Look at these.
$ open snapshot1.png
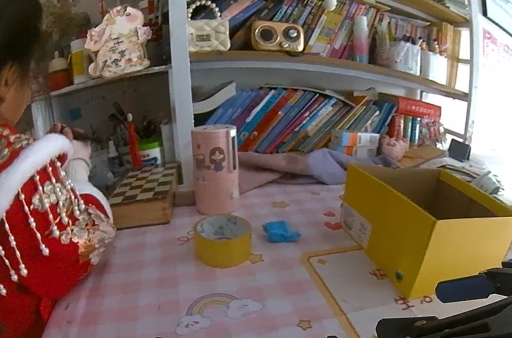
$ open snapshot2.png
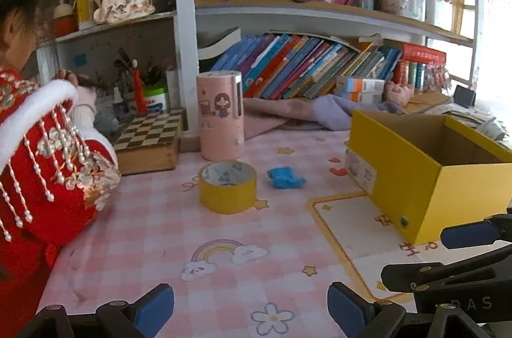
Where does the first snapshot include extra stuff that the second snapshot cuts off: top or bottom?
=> Top.
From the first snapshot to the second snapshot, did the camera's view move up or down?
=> Down.
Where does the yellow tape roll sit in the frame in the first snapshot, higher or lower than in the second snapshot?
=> Lower.
